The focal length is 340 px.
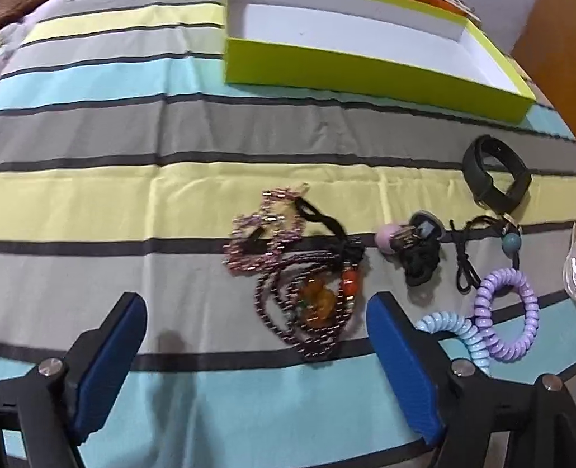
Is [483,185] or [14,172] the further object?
[483,185]

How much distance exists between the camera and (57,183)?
0.483ft

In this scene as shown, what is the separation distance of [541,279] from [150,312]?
223mm

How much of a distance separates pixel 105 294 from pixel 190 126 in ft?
0.339

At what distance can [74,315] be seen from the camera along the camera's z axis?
0.120 m

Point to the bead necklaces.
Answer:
(305, 301)

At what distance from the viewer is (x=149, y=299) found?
0.431 ft

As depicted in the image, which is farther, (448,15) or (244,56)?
(448,15)

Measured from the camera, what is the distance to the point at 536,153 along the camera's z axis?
24.1 cm

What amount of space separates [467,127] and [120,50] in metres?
0.274

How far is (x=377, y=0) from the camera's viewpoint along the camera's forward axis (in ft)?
0.927

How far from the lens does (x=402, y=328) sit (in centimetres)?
9.8

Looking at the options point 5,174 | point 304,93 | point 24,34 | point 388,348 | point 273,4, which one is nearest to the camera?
point 388,348

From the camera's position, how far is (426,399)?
7.4 cm

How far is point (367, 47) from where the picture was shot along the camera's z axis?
0.261m

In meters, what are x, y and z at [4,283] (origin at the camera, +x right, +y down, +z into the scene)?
(-0.128, 0.026, 0.117)

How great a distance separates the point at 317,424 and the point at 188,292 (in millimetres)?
75

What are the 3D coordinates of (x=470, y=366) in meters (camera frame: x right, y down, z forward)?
(0.050, 0.036, 0.079)
